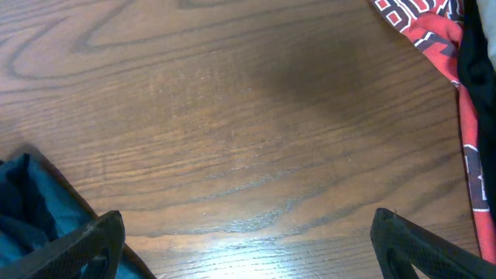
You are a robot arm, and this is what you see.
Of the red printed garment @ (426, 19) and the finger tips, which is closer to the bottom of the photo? The finger tips are closer to the bottom edge than the red printed garment @ (426, 19).
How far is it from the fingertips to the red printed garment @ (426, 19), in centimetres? It measures 21.7 centimetres.
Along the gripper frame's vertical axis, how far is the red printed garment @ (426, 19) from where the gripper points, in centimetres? Go 7.5 centimetres up.
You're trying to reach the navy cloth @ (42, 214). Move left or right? Easy: left.
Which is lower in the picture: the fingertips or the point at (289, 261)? In the picture, the point at (289, 261) appears lower than the fingertips.
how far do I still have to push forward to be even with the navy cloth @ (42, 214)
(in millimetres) About 140 millimetres, forward only.
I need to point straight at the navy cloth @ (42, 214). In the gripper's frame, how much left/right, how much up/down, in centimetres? Move 22.4 centimetres left and 11.8 centimetres down.
